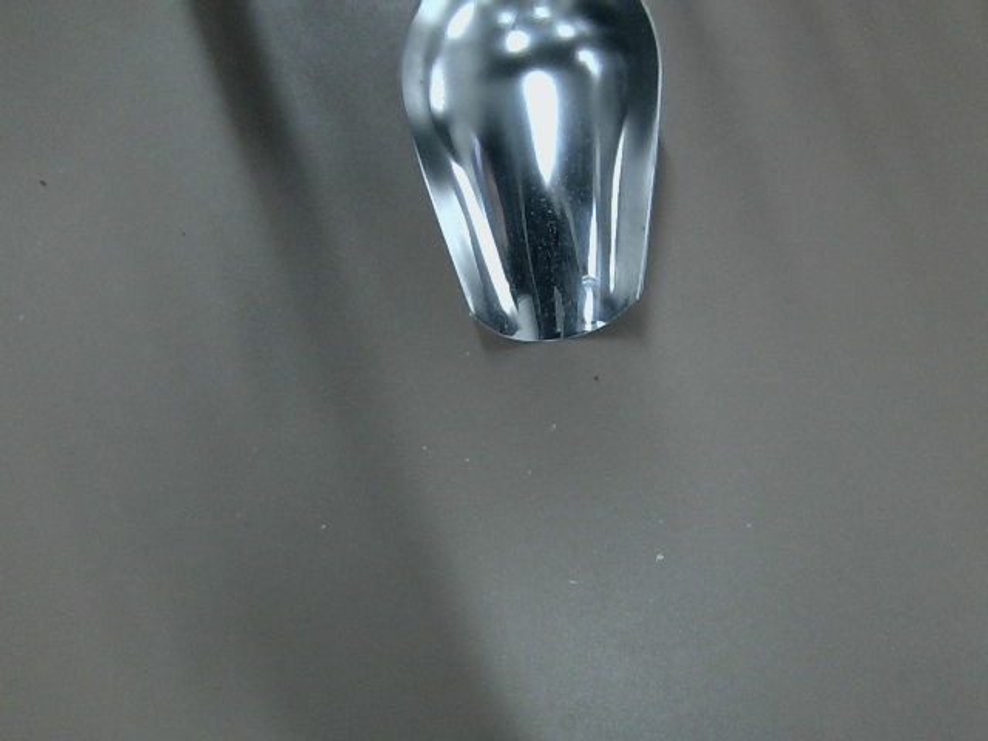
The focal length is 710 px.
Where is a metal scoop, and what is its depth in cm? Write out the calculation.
Position in the image: (533, 93)
Edge pixels: (423, 170), (655, 170)
Apparent size = 655 - 423 = 232 px
True size ≈ 9.0 cm
Depth = focal length * true size / apparent size = 710 * 9.0 / 232 = 27.5 cm
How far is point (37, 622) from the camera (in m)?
0.305
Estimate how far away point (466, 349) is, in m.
0.304
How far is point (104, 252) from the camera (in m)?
0.307
